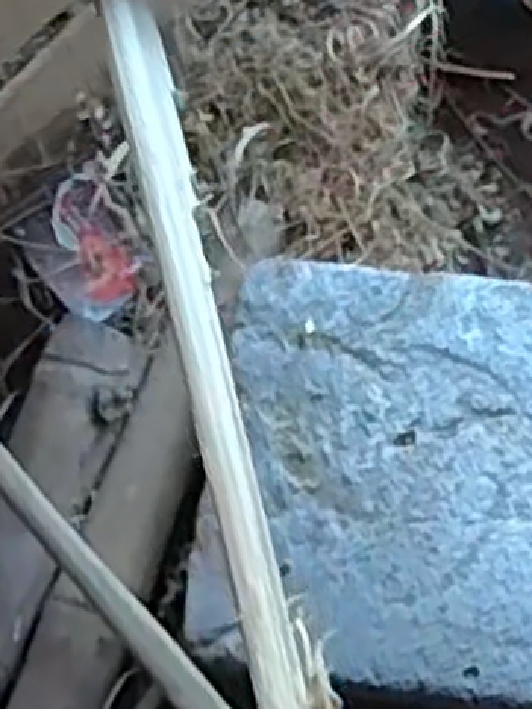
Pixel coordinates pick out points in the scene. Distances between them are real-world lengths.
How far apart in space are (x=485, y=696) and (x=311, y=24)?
0.382m

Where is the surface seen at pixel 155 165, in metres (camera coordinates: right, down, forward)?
(-0.033, -0.057, 0.344)

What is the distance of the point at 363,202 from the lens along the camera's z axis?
2.126 ft

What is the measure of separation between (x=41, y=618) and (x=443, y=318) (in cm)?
24.6

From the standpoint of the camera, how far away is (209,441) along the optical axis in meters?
0.328

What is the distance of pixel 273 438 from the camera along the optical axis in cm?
56.5

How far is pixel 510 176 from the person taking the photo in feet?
2.251

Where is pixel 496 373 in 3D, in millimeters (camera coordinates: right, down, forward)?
(110, 8, 557)

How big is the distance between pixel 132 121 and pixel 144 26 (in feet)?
0.121

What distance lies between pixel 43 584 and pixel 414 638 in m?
0.191

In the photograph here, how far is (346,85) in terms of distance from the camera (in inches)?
25.98

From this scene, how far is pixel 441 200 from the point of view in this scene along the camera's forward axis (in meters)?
0.687

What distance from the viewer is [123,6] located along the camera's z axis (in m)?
0.357

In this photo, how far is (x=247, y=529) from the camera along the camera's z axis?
324 mm

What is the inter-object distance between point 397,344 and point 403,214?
13.2 centimetres

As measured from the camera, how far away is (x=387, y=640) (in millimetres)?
528

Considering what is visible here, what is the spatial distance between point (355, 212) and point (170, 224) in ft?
1.054

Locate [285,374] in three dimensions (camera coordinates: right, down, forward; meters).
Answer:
(0.010, 0.009, 0.573)
